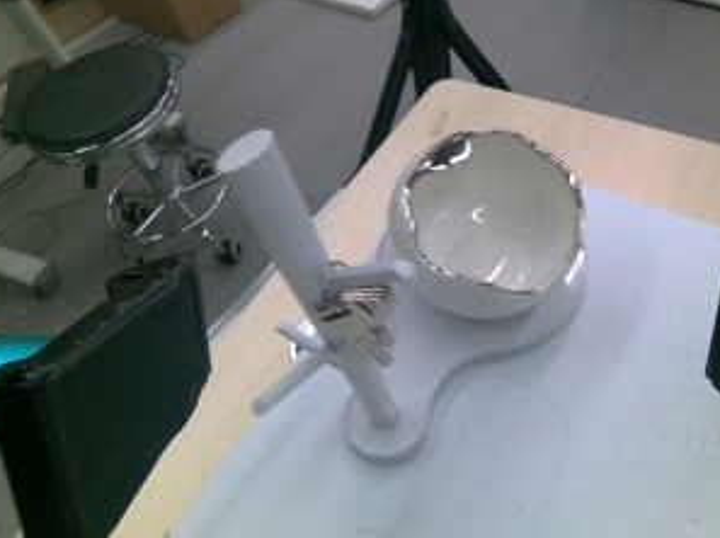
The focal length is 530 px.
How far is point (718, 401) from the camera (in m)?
0.34
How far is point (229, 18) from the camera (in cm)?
206.4
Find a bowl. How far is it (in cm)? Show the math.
Position in the image: (486, 216)
Edges: (389, 225), (583, 225)
Size in the image = 583 - 389 = 194 px
True size ≈ 13.1 cm
Distance = focal length * true size / size in the image = 530 * 13.1 / 194 = 35.8 cm
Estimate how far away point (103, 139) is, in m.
0.96
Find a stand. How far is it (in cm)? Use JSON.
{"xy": [432, 35], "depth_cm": 126.4}
